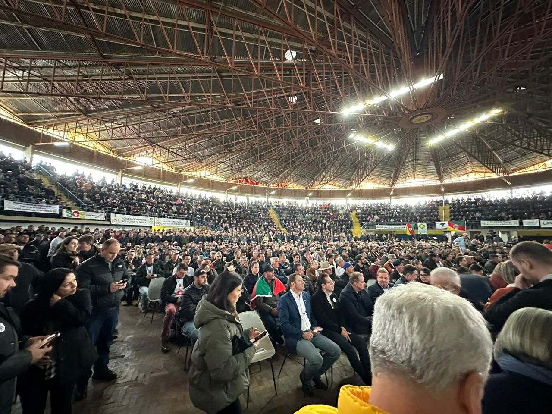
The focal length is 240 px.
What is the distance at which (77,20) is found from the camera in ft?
28.8

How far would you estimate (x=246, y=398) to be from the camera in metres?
3.30

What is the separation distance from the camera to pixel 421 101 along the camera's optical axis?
1174 cm

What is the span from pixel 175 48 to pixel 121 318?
896 centimetres

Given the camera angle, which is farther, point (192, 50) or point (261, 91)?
point (261, 91)

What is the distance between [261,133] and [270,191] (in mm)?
15289

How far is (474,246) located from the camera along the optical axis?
11.6m

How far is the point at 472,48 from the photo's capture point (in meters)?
10.9

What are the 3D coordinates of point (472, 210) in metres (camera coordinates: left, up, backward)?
(-19.63, -0.32, -23.45)

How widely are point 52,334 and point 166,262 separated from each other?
5.84m

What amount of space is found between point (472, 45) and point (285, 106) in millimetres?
9936

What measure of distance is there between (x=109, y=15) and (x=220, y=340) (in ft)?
37.8

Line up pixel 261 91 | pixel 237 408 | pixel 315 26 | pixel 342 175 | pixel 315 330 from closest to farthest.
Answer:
pixel 237 408, pixel 315 330, pixel 315 26, pixel 261 91, pixel 342 175

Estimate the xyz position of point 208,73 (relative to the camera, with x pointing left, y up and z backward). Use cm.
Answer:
(337, 671, -1182)

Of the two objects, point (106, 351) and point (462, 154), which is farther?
point (462, 154)

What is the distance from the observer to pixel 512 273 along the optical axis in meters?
3.64

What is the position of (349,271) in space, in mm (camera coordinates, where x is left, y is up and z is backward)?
(-1980, -1724, -6332)

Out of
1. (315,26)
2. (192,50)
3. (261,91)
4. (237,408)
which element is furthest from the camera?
(261,91)

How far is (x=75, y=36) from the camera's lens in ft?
30.3

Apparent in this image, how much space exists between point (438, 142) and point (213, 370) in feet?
82.1

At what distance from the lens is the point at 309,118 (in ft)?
54.5

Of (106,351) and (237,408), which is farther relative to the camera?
(106,351)

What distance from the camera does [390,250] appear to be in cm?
1199
